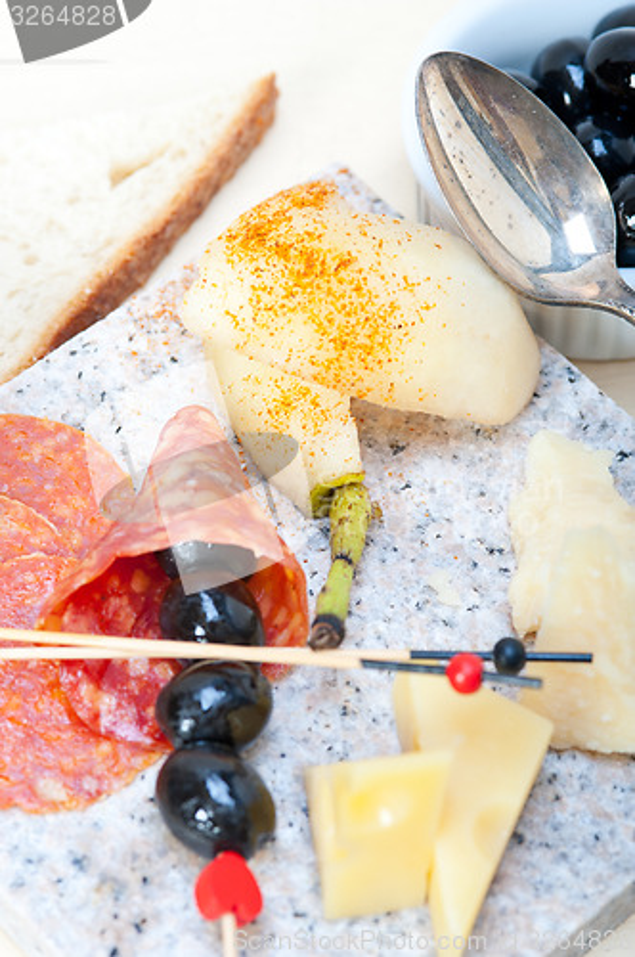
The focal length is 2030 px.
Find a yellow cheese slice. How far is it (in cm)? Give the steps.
Pixel: (375, 829)
Edge pixels: (349, 915), (398, 755)
Size in the image = √((398 - 349)² + (915 - 755)²) = 167 px
Real size ≈ 3.0 cm
Distance from the camera = focal length · real size / size in the image = 2030 · 3.0 / 167 = 36.5 cm
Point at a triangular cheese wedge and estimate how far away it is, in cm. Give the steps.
Pixel: (471, 787)
Edge pixels: (461, 952), (471, 695)
Size in the image = √((471 - 461)² + (952 - 695)²) = 257 px
Real size ≈ 4.6 cm
Distance from the camera = focal length · real size / size in the image = 2030 · 4.6 / 257 = 36.3 cm
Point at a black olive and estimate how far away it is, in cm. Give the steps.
Pixel: (215, 802)
Edge pixels: (163, 766), (266, 839)
Size in the image = √((266 - 163)² + (839 - 766)²) = 126 px
Real size ≈ 2.3 cm
Distance from the camera = focal length · real size / size in the image = 2030 · 2.3 / 126 = 37.1 cm
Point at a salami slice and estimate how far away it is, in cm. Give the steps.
Pixel: (155, 525)
Edge pixels: (83, 716), (232, 452)
Size in the image = √((232 - 83)² + (716 - 452)²) = 303 px
Real size ≈ 6.0 cm
Distance from the camera = focal length · real size / size in the image = 2030 · 6.0 / 303 = 40.2 cm
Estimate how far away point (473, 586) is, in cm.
41.6
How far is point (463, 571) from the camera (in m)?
0.419
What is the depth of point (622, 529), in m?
0.405
